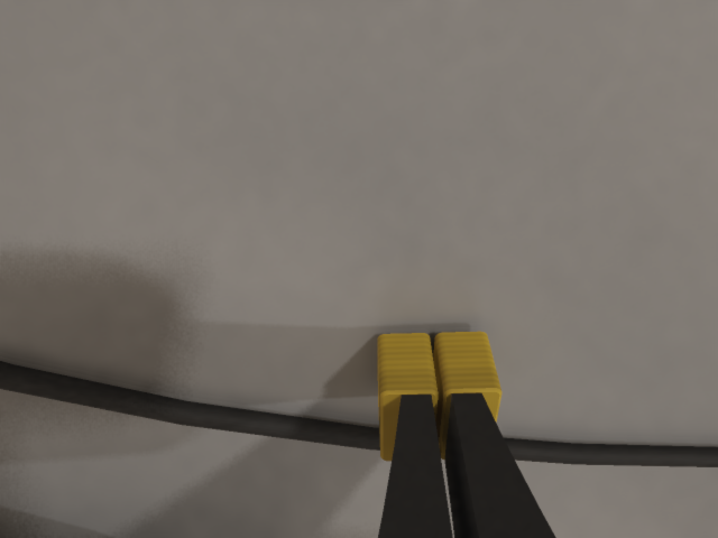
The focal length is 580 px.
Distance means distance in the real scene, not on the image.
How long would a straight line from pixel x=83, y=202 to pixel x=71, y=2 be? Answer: 3.0 centimetres
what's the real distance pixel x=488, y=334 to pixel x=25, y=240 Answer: 8.4 centimetres
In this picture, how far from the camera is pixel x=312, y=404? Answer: 12.5 centimetres
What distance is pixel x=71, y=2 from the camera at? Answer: 7.2 centimetres
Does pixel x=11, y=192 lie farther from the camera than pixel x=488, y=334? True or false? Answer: false
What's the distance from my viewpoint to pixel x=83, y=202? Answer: 9.0 centimetres
